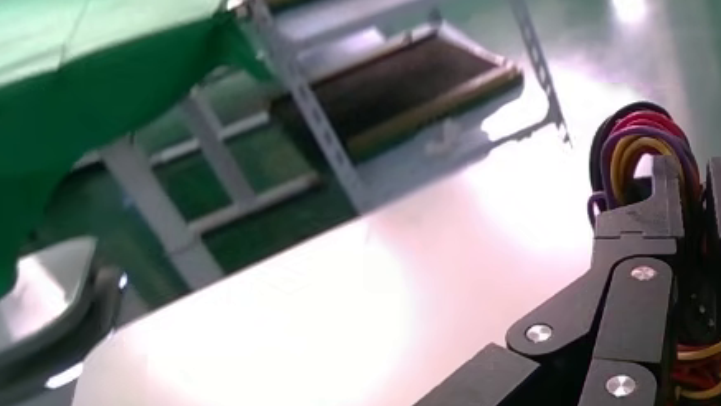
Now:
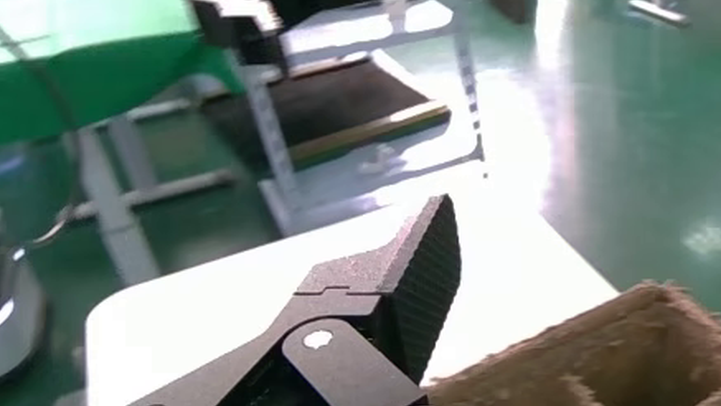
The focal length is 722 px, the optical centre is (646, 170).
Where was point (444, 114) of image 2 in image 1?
[515, 79]
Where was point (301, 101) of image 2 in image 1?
[366, 88]
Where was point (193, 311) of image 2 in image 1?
[195, 344]
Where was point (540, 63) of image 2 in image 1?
[621, 15]
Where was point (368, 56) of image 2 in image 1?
[434, 31]
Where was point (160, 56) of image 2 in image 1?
[175, 53]
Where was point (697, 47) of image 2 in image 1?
out of view
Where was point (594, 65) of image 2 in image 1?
[683, 9]
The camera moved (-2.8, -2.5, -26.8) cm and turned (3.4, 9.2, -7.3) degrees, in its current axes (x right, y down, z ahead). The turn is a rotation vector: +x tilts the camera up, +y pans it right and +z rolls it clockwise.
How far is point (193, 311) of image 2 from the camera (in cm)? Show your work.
Same point in image 1: (195, 344)
Lens distortion: small
Without the rotation = (195, 344) rotated by (-3.4, -9.2, 7.3) degrees = (-20, 340)
Shift in x = -20 - 193 = -213 px
Pixels from centre = -20 - 646 = -666 px
Depth = (focal length × move right - pixels from centre × move ahead) / shift = (722 × (-2.8) - (-666) × (-26.8)) / (-213) = (-2021.6 - 17848.8) / (-213) = -19870.4 / (-213) = 93.3 cm
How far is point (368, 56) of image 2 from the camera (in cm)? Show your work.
Same point in image 1: (434, 31)
Lens distortion: small
Without the rotation = (434, 31) rotated by (-3.4, -9.2, 7.3) degrees = (322, 33)
Shift in x = 322 - 368 = -46 px
Pixels from centre = 322 - 646 = -324 px
Depth = (focal length × move right - pixels from centre × move ahead) / shift = (722 × (-2.8) - (-324) × (-26.8)) / (-46) = (-2021.6 - 8683.2) / (-46) = -10704.8 / (-46) = 232.7 cm
